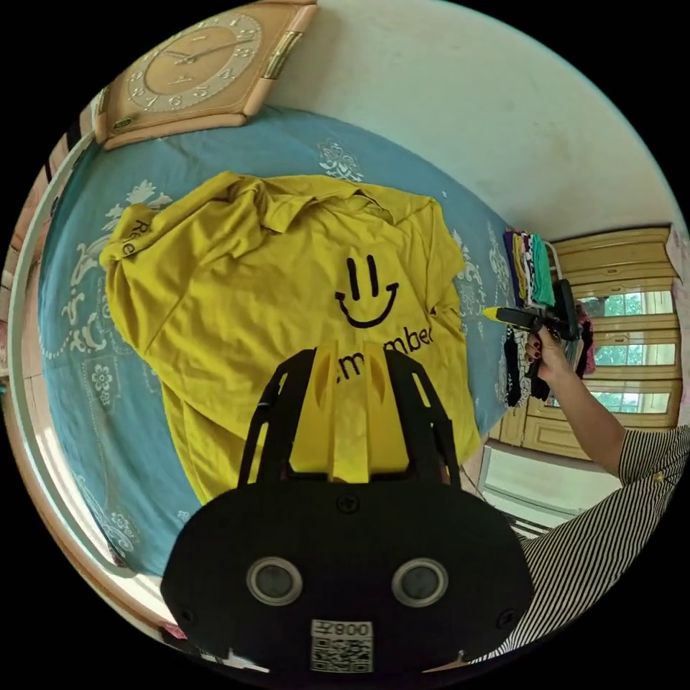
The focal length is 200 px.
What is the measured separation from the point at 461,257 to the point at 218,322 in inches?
26.56

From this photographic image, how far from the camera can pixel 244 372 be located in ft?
0.91

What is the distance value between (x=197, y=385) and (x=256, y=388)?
0.288ft

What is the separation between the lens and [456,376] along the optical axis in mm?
521

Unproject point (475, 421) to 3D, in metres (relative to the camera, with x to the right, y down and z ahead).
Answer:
(0.451, 0.249, 0.602)

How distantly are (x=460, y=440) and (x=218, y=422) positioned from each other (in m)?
0.64

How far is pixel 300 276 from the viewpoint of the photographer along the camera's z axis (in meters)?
0.32

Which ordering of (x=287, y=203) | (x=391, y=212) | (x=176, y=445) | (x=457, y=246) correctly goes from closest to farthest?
1. (x=176, y=445)
2. (x=287, y=203)
3. (x=391, y=212)
4. (x=457, y=246)

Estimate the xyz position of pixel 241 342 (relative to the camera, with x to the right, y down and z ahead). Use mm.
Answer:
(-156, -12, 276)

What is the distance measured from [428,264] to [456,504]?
0.53 metres

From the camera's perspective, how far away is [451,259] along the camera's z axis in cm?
52.1

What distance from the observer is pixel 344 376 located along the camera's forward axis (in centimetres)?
36.2

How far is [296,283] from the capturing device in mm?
318

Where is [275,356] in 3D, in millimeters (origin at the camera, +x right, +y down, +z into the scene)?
(-111, 10, 304)

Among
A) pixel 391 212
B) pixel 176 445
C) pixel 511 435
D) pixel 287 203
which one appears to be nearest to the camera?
pixel 176 445

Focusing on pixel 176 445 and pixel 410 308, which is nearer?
pixel 176 445

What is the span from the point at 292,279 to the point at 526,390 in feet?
3.49

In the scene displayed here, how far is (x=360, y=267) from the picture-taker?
37.7 cm

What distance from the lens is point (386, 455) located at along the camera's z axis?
0.06 m

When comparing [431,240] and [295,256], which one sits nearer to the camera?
[295,256]

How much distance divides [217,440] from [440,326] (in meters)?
0.53

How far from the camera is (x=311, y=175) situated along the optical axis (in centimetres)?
31.7
